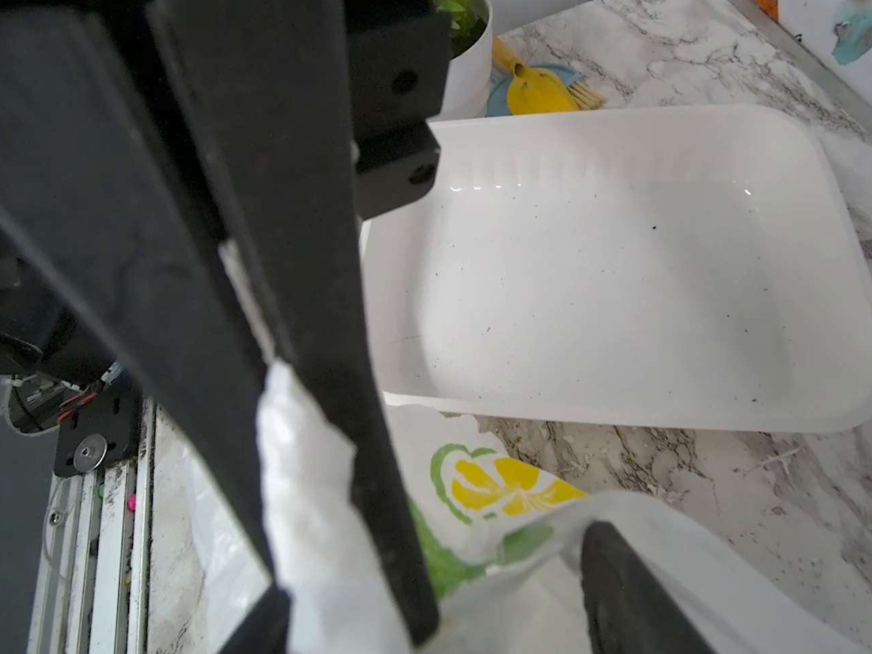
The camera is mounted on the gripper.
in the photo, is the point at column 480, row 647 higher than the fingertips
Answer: No.
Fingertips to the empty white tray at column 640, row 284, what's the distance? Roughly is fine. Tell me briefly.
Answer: Estimated at 0.34 m.
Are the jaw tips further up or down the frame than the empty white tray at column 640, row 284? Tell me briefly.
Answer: In the frame, the jaw tips appear further down.
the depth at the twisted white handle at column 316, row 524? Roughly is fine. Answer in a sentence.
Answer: I'd say 0.06 m.
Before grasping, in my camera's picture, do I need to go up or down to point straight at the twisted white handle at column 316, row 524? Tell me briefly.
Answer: Needs to go up.
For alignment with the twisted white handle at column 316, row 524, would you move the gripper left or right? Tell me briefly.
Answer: Left, judging by the image.
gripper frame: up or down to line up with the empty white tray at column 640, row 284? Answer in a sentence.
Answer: Shift down.
